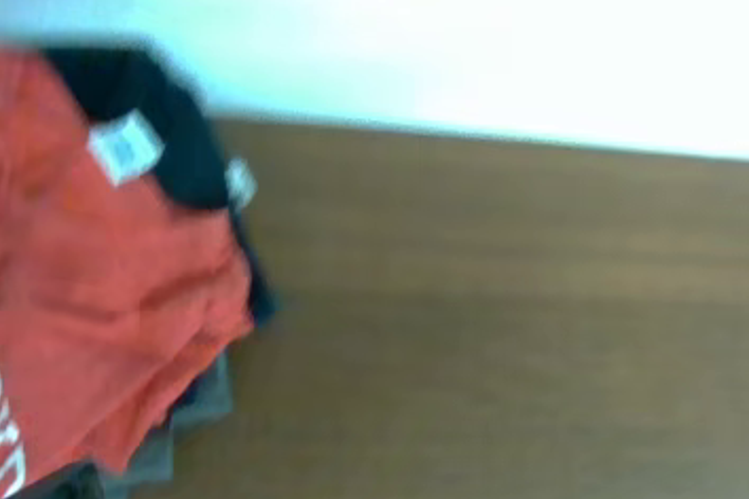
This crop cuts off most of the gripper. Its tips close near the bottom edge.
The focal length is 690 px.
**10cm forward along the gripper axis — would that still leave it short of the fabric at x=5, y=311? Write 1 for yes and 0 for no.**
1

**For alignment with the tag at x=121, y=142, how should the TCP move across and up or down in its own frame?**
left by 21.8cm, down by 6.3cm

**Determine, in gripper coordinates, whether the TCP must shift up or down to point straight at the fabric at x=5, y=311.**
down

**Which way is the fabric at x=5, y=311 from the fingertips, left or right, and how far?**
left by 25.7cm

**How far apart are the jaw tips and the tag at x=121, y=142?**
about 43.7cm

